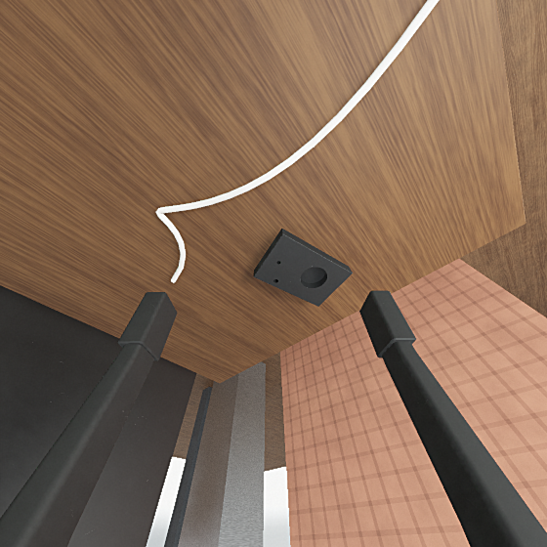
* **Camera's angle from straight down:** 36°
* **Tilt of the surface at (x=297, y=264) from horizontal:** 0°
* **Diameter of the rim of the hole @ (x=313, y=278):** 1.4 in
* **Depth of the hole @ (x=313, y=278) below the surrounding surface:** 0.4 in
